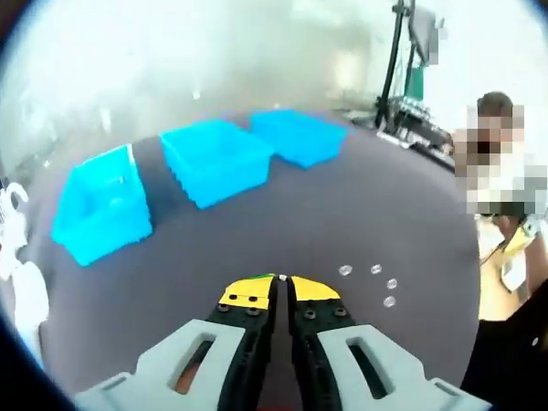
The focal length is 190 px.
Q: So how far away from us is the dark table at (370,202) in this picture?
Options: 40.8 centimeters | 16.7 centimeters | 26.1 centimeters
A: 26.1 centimeters
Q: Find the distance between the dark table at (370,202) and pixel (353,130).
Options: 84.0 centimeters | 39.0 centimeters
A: 39.0 centimeters
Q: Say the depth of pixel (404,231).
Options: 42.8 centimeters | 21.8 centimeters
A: 21.8 centimeters
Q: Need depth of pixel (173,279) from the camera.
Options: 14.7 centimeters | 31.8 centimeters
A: 14.7 centimeters
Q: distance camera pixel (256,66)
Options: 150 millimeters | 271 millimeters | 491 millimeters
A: 491 millimeters
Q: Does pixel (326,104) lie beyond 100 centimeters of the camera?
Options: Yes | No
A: No
